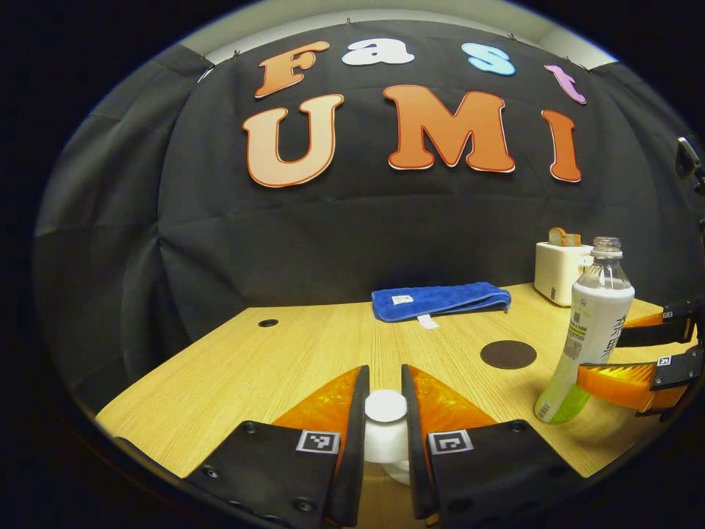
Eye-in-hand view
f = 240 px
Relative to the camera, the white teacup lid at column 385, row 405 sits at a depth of 3.9 inches.
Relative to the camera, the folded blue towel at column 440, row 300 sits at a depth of 21.4 inches.
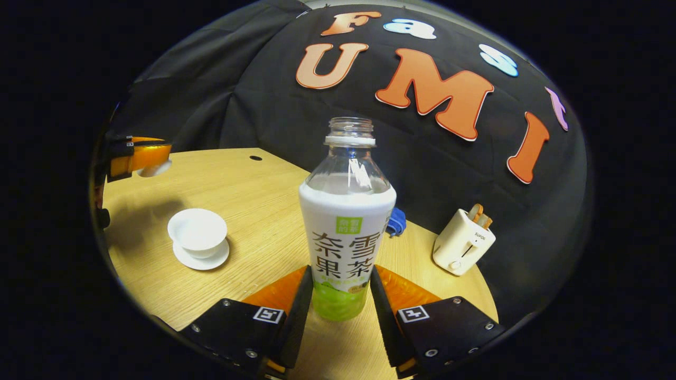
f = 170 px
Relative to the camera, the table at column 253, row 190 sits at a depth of 16.0 inches.
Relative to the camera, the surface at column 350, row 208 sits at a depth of 2.8 inches.
